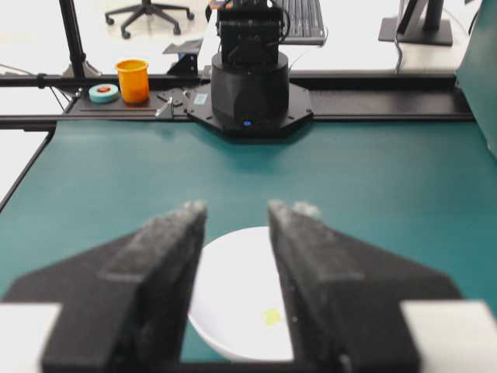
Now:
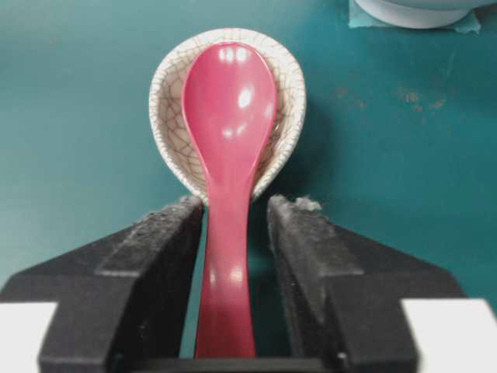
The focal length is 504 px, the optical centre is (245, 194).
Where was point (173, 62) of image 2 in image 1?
out of view
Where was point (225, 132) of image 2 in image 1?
out of view
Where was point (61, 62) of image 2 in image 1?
out of view
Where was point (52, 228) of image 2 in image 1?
out of view
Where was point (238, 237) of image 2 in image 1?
out of view
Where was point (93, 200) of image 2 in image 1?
out of view
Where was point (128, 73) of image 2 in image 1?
out of view
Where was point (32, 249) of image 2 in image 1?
out of view
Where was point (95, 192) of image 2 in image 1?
out of view
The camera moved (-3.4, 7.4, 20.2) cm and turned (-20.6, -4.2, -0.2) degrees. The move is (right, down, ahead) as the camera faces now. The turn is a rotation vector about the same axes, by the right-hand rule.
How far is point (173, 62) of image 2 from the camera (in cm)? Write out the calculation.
Same point in image 1: out of view, so can't triangulate
Estimated depth ≈ 21.3 cm
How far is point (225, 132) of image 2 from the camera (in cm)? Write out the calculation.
Same point in image 1: out of view, so can't triangulate
Estimated depth ≈ 19.9 cm
